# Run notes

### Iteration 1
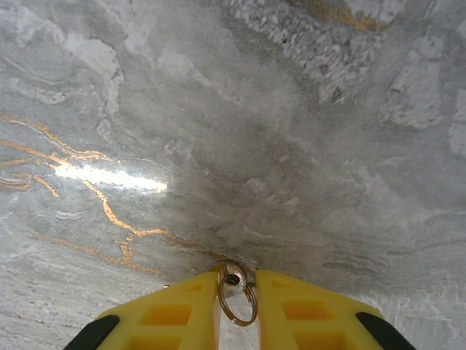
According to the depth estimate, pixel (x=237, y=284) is 9.4 cm from the camera.
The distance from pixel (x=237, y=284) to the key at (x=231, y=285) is 0.2 cm.
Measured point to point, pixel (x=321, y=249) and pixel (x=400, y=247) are 2.3 cm apart.
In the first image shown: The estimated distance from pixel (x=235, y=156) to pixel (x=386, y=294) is 6.9 cm.

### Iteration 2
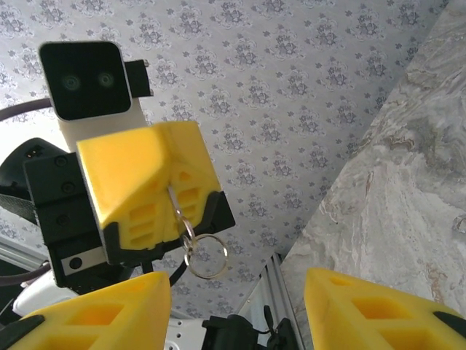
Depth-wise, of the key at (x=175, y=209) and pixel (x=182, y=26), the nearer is the key at (x=175, y=209).
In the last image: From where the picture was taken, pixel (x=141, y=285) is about 8.0 cm away.
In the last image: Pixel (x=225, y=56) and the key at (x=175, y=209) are 55.7 cm apart.
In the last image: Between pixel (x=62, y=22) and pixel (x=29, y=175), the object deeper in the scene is pixel (x=62, y=22).
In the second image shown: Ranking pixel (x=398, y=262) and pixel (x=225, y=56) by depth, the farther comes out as pixel (x=225, y=56).
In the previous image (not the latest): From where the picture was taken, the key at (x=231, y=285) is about 9.4 cm away.
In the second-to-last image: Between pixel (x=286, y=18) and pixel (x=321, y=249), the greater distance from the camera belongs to pixel (x=321, y=249).
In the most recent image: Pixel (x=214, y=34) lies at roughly 59.3 cm from the camera.
